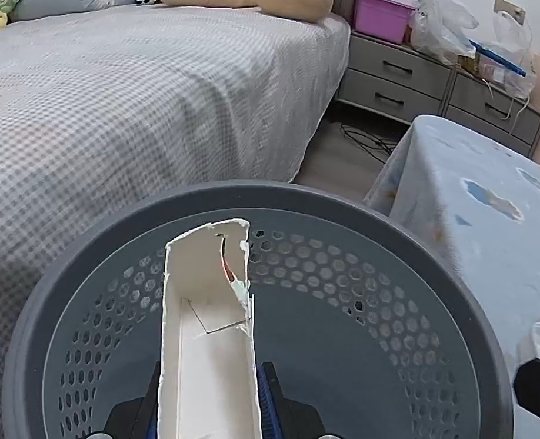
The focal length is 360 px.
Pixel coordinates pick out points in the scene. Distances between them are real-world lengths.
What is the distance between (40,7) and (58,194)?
4.649ft

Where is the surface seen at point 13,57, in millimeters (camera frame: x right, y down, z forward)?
(-348, -260, 391)

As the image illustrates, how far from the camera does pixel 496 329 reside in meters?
0.211

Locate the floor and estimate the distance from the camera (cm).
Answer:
(340, 150), 140.4 cm

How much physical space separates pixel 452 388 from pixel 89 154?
0.286 metres

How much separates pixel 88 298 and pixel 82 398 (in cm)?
6.3

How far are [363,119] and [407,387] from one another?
1.593 m

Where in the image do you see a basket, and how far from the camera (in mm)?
[470,339], 187 mm

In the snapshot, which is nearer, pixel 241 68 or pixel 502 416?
pixel 502 416

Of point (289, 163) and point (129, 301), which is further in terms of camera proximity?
point (289, 163)

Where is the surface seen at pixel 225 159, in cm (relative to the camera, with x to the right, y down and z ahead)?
(-5.3, -7.6, 44.6)

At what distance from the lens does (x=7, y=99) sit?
242mm

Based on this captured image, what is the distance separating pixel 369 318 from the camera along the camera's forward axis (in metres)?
0.270

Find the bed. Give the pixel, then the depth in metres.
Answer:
[70, 127], 0.224 metres

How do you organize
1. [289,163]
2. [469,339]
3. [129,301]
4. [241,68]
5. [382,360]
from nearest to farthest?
1. [469,339]
2. [129,301]
3. [382,360]
4. [241,68]
5. [289,163]

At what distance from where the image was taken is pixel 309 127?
987 mm

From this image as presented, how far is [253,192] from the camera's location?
255 millimetres

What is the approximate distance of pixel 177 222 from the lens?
0.786ft

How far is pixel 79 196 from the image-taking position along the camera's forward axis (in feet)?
0.720

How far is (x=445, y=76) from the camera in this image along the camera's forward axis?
4.383 ft
